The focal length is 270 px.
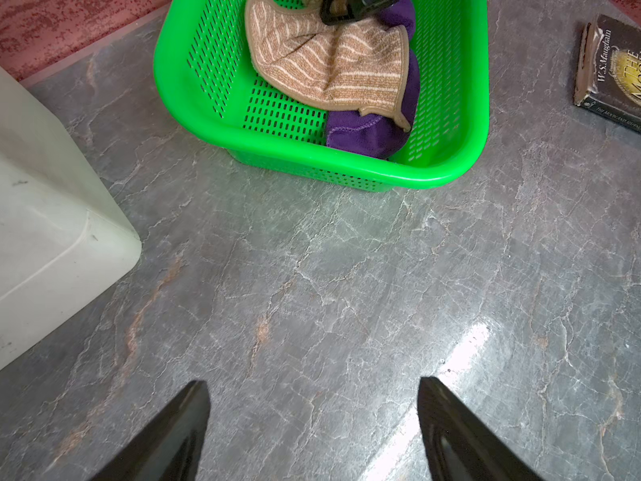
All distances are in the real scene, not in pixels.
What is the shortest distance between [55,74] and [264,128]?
234mm

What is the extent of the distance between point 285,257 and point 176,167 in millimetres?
147

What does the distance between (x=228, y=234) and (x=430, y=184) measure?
0.626ft

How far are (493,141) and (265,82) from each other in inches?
11.54

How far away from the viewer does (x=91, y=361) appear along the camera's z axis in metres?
0.226

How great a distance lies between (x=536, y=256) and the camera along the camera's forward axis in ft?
1.023

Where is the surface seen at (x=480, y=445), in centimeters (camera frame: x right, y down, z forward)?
(3.8, 4.5, 6.5)

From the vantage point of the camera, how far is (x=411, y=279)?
0.284 metres

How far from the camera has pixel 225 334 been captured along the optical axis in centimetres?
24.6

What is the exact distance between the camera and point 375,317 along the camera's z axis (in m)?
0.269

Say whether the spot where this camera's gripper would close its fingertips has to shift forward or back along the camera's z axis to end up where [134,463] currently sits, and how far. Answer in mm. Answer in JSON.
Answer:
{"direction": "back", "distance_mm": 36}

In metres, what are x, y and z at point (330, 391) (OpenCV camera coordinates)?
(0.009, 0.128, 0.246)

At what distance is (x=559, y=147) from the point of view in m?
0.358

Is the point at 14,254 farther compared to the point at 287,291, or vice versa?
the point at 287,291

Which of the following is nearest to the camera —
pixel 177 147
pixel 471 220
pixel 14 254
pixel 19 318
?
pixel 14 254

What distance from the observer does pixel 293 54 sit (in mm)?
305

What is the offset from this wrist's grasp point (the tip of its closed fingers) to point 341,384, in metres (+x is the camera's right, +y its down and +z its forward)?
(0.021, 0.074, 0.154)

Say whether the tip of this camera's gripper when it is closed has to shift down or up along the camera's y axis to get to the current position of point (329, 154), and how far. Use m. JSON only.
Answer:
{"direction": "up", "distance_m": 0.109}

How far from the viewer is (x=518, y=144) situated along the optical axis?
1.148 feet

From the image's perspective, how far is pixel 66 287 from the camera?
0.200 meters

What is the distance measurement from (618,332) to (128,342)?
19.59 inches

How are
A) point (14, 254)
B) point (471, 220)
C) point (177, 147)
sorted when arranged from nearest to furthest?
point (14, 254) → point (177, 147) → point (471, 220)

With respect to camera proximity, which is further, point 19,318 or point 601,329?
point 601,329

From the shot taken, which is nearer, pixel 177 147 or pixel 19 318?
pixel 19 318

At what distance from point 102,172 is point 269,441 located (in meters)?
0.289

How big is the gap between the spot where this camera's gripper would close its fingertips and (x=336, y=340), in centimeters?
16.8

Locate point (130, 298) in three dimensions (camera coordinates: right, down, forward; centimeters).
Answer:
(-17.4, 5.0, 24.2)
